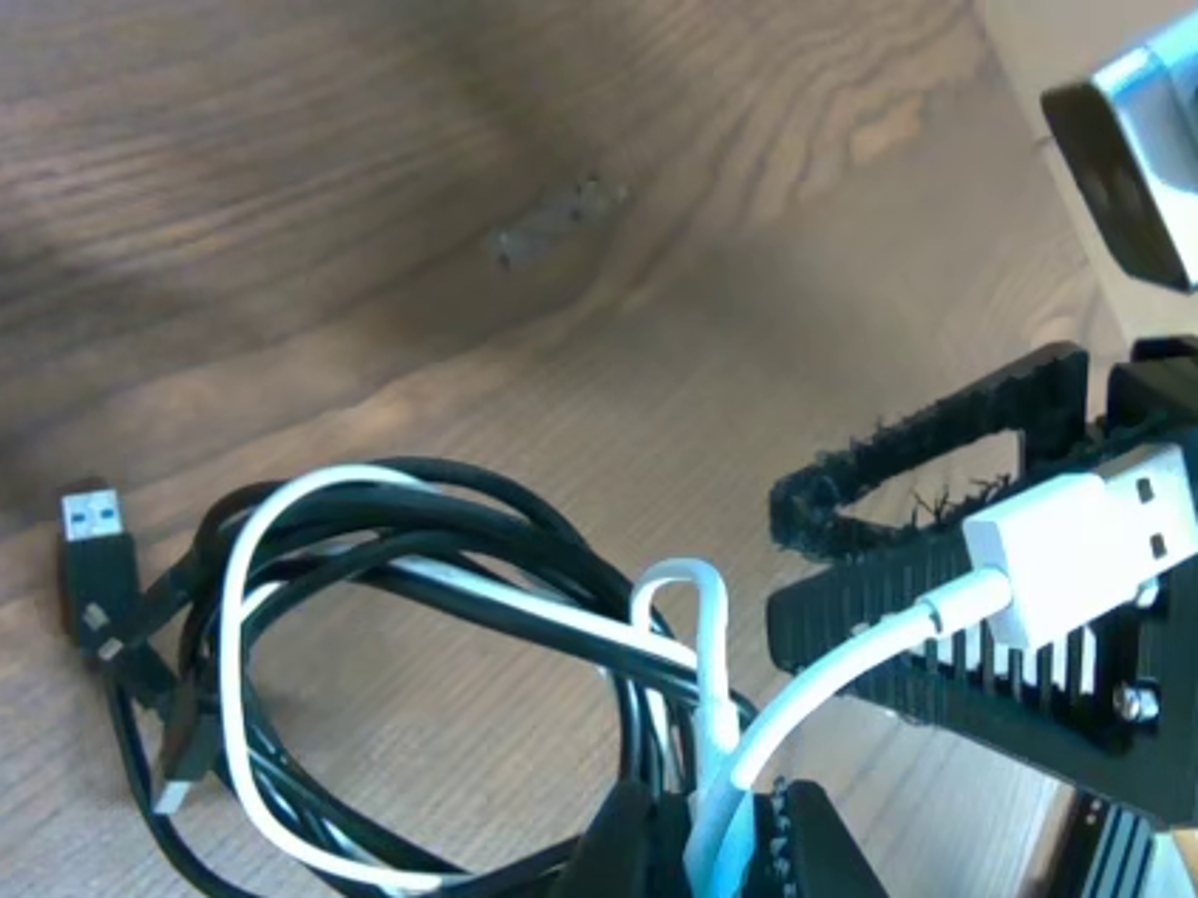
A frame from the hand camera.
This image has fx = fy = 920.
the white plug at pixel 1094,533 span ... 3cm.
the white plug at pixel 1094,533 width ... 2cm.
